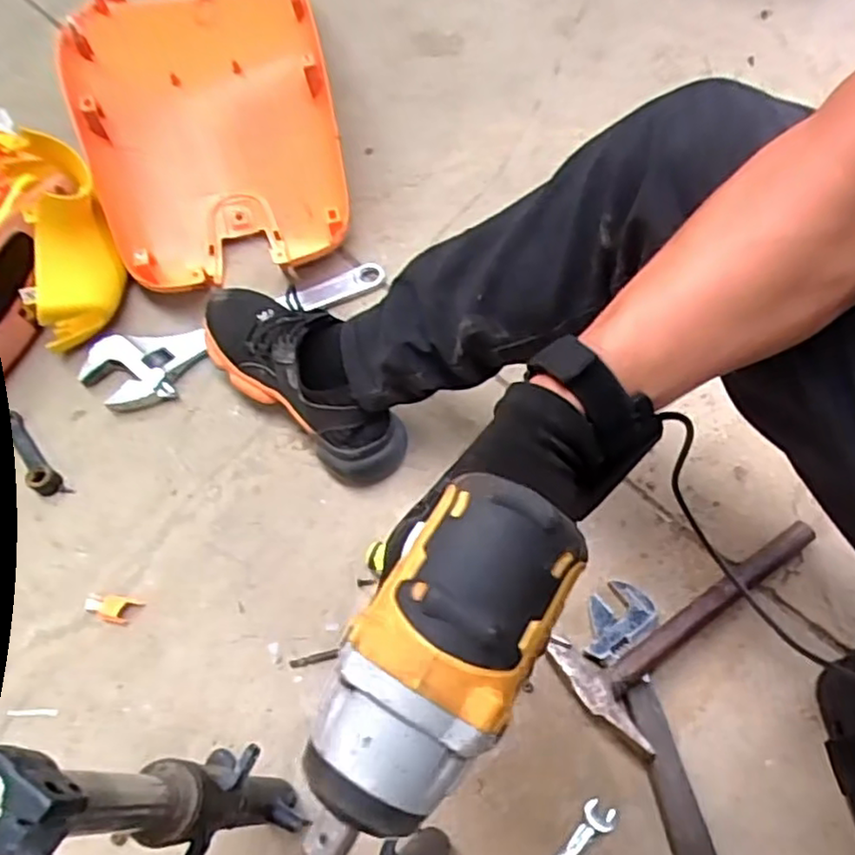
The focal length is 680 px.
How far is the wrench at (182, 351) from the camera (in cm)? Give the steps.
Opposite edges: (80, 370), (382, 284)
Real span parallel to the image plane ≈ 36.5 cm
Apparent span = √((382 − 80)² + (370 − 284)²) = 314 px
Depth = focal length × real span / apparent span = 680 × 36.5 / 314 = 79.0 cm
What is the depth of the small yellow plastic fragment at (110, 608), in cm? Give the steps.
Opposite edges: (86, 599), (143, 607)
Real span parallel to the image plane ≈ 5.5 cm
Apparent span = √((143 − 86)² + (607 − 599)²) = 58 px
Depth = focal length × real span / apparent span = 680 × 5.5 / 58 = 64.5 cm
